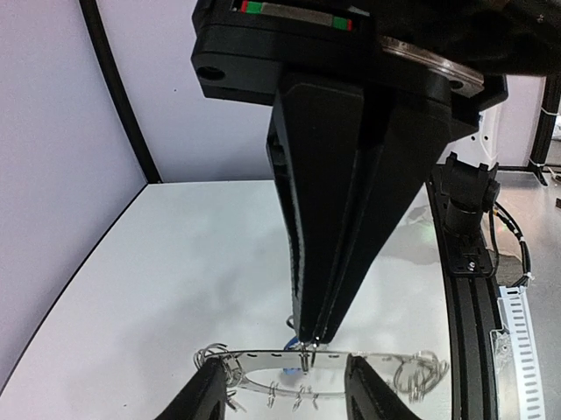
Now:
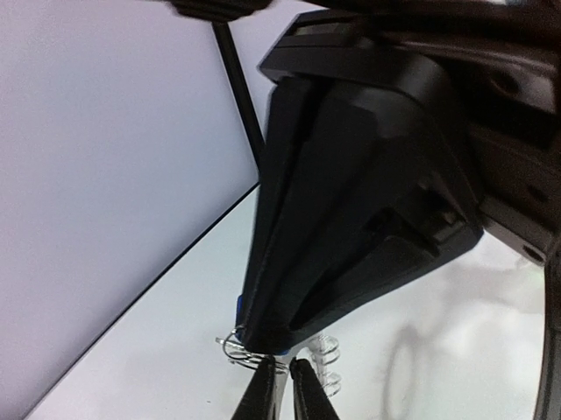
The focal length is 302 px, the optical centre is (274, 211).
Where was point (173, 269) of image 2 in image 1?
[71, 284]
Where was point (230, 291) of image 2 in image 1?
[126, 295]
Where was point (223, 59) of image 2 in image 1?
[100, 67]
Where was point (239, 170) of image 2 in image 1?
[123, 176]
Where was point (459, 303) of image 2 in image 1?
hidden
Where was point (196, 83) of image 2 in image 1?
[74, 93]
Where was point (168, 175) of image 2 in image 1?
[54, 189]
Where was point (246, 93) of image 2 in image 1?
[123, 98]
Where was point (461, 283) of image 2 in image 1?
hidden
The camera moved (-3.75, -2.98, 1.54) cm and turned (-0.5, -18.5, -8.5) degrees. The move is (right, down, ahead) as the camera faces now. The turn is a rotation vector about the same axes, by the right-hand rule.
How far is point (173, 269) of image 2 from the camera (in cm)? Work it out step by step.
In image 1: (71, 284)
Lens distortion: too large to triangulate
Depth by eye: about 62.8 cm
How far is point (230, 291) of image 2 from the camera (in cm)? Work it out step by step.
In image 1: (126, 295)
Lens distortion: too large to triangulate
Depth by eye: about 53.7 cm
